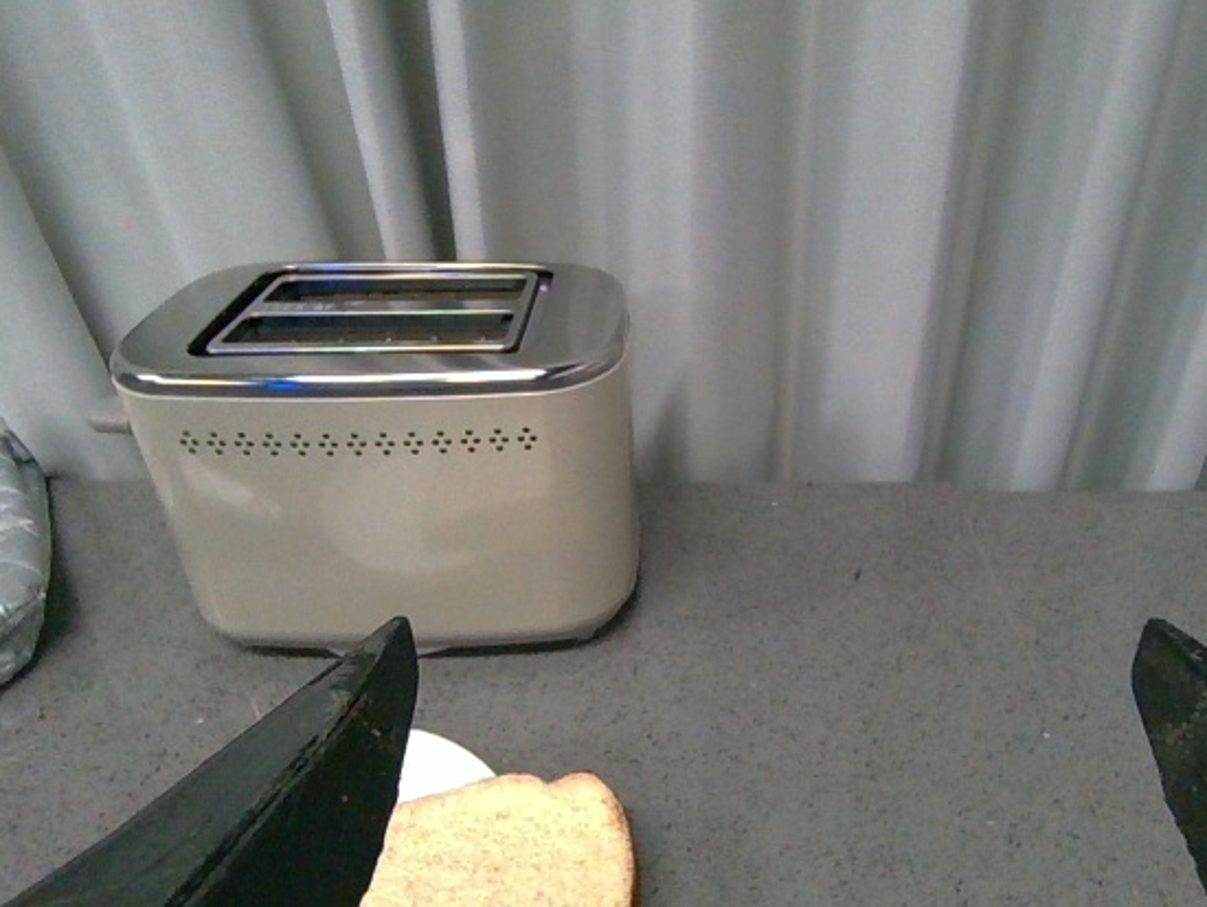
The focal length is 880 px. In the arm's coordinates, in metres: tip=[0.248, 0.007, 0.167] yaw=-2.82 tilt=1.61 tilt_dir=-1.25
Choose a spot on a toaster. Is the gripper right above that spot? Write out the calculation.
Toaster: pixel (380, 440)
Going straight down, the gripper lands: below the picture
Error right in the picture ~ -0.157 m
Error up in the picture ~ 0.288 m
Picture right, in the arm's axes = (cos(yaw), sin(yaw)) = (cos(-2.82), sin(-2.82)) = (-0.949, -0.316)
Picture up, in the arm's axes = (-sin(yaw), cos(yaw)) = (0.316, -0.949)
Move = error right * picture right + error up * picture up = -0.157 * (-0.949, -0.316) + 0.288 * (0.316, -0.949) = (0.240, -0.224) m
Target = tip + move = (0.248, 0.007) + (0.240, -0.224) = (0.488, -0.217) m
Length of the move = sqrt(0.240**2 + (-0.224)**2) = 0.328 m
Lined up (within 0.02 m)? 0.328 >= 0.02, so no
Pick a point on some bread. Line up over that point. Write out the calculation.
Bread: pixel (512, 864)
Going straight down, the gripper lands: below the picture
Error right in the picture ~ -0.086 m
Error up in the picture ~ 0.157 m
Picture right, in the arm's axes = (cos(yaw), sin(yaw)) = (cos(-2.82), sin(-2.82)) = (-0.949, -0.316)
Picture up, in the arm's axes = (-sin(yaw), cos(yaw)) = (0.316, -0.949)
Move = error right * picture right + error up * picture up = -0.086 * (-0.949, -0.316) + 0.157 * (0.316, -0.949) = (0.131, -0.122) m
Target = tip + move = (0.248, 0.007) + (0.131, -0.122) = (0.379, -0.115) m
Length of the move = sqrt(0.131**2 + (-0.122)**2) = 0.179 m
Lined up before moving (within 0.02 m)? 0.179 >= 0.02, so no
